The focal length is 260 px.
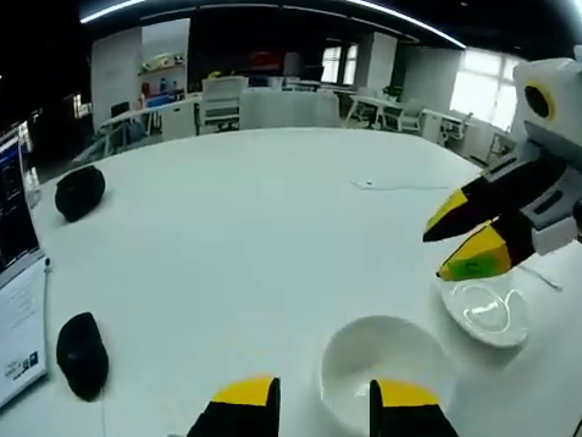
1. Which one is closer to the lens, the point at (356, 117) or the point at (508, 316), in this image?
the point at (508, 316)
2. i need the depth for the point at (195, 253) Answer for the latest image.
33.0 centimeters
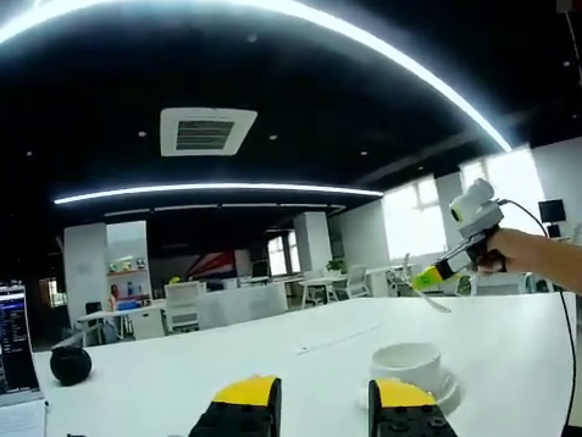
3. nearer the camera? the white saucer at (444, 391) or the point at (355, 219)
the white saucer at (444, 391)
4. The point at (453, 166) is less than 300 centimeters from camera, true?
no
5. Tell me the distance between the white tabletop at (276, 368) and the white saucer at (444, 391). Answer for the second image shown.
36.0 centimeters
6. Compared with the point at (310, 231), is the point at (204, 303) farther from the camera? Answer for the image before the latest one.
no
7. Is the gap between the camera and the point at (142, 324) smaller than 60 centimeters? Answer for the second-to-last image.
yes
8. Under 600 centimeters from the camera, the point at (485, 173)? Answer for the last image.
yes
